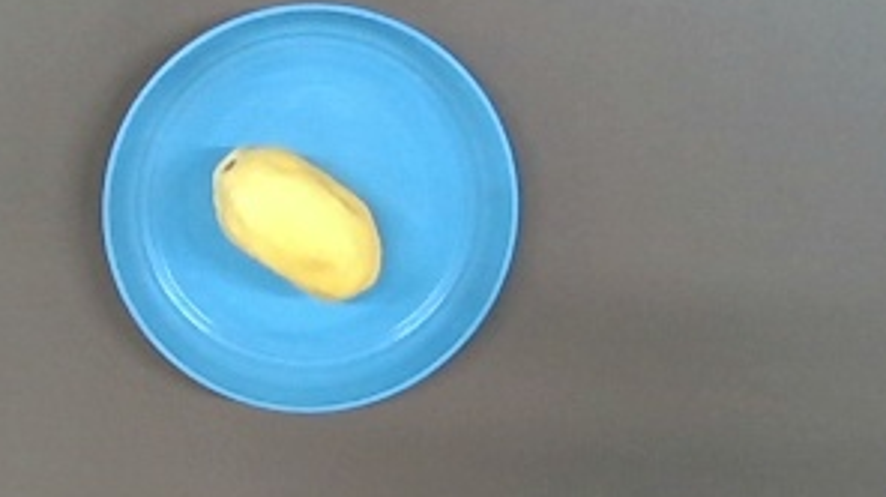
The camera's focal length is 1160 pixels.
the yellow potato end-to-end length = 8.9 cm.
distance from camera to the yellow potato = 51.5 cm.
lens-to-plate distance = 55.7 cm.
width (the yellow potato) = 5.0 cm.
